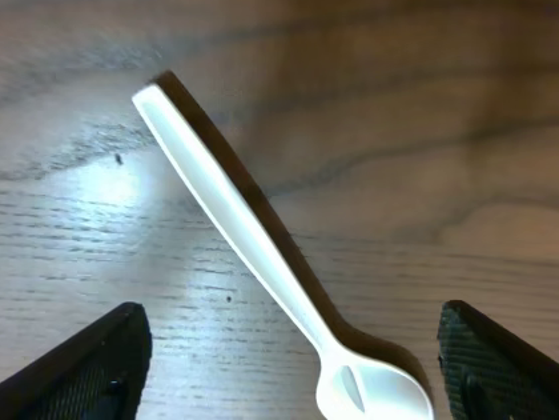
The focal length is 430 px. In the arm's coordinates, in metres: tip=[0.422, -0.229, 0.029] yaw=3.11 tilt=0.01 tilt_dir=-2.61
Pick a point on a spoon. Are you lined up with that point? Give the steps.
Spoon: at (365, 388)
Going straight down, the gripper lands at: (285, 237)
Offset right in the picture ~ 0.029 m
Offset up in the picture ~ -0.060 m
Picture right, in the arm's axes = (cos(yaw), sin(yaw)) = (cos(3.11), sin(3.11)) = (-1.000, 0.032)
Picture up, in the arm's axes = (-sin(yaw), cos(yaw)) = (-0.032, -1.000)
Move = offset right * picture right + offset up * picture up = 0.029 * (-1.000, 0.032) + (-0.060) * (-0.032, -1.000) = (-0.027, 0.061) m
Target = tip + move = (0.422, -0.229) + (-0.027, 0.061) = (0.395, -0.168) m
Length of the move = sqrt((-0.027)**2 + 0.061**2) = 0.067 m
Lined up (within 0.02 m)? 0.067 >= 0.02, so no
